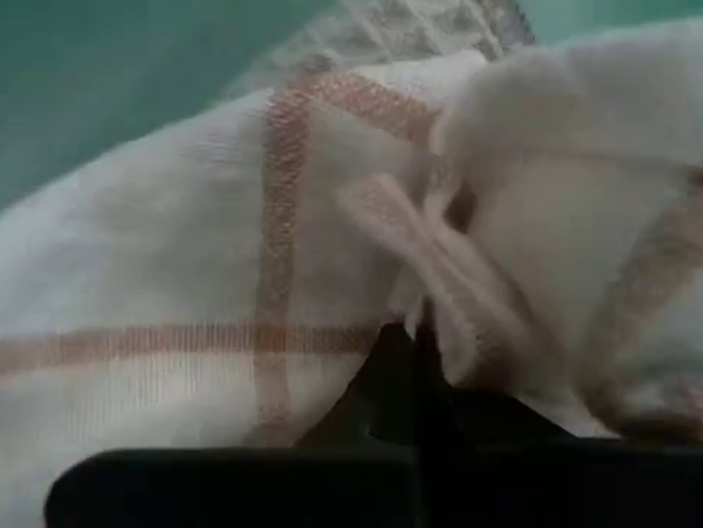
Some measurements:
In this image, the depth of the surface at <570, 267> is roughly 9.3 centimetres.
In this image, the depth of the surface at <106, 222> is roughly 12.7 centimetres.
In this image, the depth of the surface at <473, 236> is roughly 10.8 centimetres.
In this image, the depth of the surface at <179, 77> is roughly 17.5 centimetres.
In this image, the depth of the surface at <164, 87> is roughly 17.6 centimetres.
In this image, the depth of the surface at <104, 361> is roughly 12.5 centimetres.
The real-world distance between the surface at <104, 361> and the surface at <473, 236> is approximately 9.8 centimetres.
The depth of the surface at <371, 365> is 8.4 centimetres.
